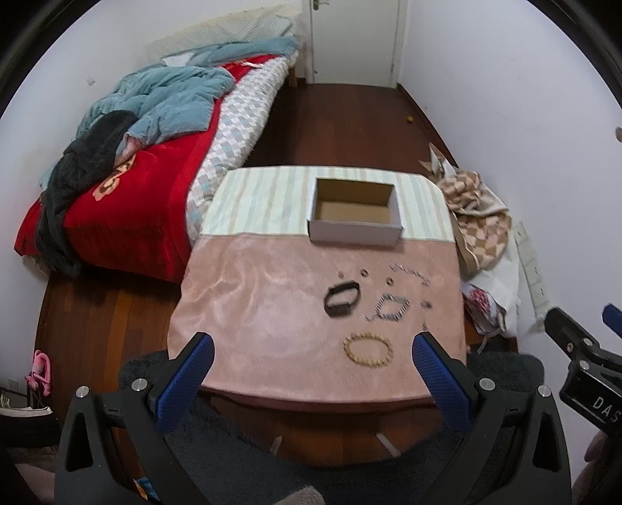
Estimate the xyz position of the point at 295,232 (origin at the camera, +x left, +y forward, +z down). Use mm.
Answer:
(37, 505, -67)

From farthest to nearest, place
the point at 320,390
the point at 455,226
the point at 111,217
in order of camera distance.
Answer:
the point at 455,226
the point at 111,217
the point at 320,390

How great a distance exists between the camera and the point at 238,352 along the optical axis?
1.272ft

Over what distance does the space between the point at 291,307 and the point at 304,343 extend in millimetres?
72

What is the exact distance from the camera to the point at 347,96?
1.746 meters

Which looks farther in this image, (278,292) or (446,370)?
(278,292)

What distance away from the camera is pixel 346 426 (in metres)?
0.673

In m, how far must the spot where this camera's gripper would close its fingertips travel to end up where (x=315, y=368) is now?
0.283

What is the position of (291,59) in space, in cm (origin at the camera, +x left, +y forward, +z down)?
(15.7, 127.2, -150.7)

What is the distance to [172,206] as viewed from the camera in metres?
0.506

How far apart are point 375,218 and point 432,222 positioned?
0.468ft

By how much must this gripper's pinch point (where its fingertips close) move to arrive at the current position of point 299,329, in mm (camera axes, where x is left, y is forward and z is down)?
(24, 278, 81)

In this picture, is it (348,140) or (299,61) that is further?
(299,61)

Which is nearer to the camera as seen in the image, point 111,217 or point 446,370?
point 446,370

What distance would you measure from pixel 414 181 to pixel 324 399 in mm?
554

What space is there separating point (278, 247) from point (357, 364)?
0.278 meters

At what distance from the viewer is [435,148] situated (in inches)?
38.71

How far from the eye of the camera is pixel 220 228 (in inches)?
20.27

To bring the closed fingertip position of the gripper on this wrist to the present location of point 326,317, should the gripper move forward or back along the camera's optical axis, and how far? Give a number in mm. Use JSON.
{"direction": "forward", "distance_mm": 286}

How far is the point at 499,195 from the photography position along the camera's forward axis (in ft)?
2.698

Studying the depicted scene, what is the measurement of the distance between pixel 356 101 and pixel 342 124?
483mm

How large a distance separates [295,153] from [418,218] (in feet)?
3.416

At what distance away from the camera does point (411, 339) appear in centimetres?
39.2

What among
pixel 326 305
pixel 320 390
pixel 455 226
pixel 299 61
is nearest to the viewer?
pixel 320 390

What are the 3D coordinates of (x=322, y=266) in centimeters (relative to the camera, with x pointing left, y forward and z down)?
(-1.8, 46.6, 0.6)

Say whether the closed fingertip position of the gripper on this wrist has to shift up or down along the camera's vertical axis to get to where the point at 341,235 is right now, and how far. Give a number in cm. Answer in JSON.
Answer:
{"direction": "up", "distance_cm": 9.1}

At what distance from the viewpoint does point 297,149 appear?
1339 millimetres
